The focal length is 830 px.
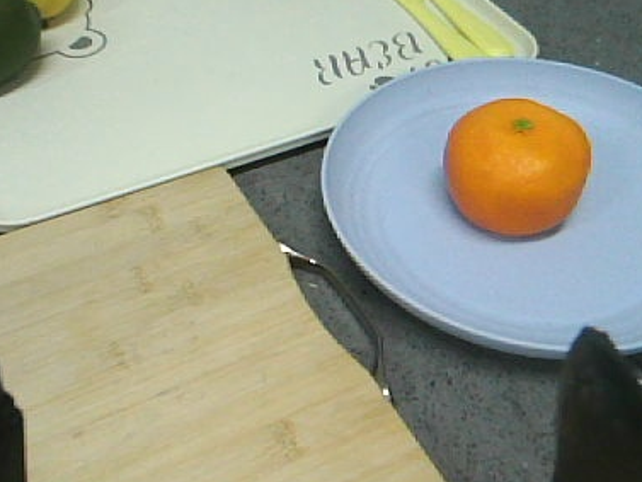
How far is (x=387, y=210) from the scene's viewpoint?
1.507 feet

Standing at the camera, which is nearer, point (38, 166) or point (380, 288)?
point (380, 288)

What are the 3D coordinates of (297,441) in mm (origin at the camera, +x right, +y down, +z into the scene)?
(-10, 84, 350)

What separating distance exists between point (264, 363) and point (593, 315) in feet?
0.53

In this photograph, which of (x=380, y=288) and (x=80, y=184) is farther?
(x=80, y=184)

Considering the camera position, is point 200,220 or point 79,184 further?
point 79,184

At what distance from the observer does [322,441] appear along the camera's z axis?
350mm

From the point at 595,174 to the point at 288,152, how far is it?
17.9 cm

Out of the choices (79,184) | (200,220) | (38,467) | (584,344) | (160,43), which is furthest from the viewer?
(160,43)

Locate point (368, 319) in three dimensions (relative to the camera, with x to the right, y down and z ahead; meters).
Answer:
(0.023, 0.038, 0.408)

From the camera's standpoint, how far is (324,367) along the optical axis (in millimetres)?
377

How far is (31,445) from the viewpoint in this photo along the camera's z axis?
0.34 meters

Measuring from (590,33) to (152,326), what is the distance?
38.5 cm

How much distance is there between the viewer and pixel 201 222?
0.44 meters

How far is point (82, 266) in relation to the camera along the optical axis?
1.363 feet

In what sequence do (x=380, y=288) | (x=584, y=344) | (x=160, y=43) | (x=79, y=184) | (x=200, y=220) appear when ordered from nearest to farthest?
(x=584, y=344)
(x=380, y=288)
(x=200, y=220)
(x=79, y=184)
(x=160, y=43)

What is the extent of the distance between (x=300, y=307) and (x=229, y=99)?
0.19 meters

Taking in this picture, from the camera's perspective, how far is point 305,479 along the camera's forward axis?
33.8 centimetres

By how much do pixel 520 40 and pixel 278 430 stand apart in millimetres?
341

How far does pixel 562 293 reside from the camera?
42.0 centimetres

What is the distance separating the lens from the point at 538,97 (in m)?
0.52

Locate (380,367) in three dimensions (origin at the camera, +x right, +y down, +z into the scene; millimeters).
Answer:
(28, 58, 386)

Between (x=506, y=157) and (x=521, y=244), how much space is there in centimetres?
5.6
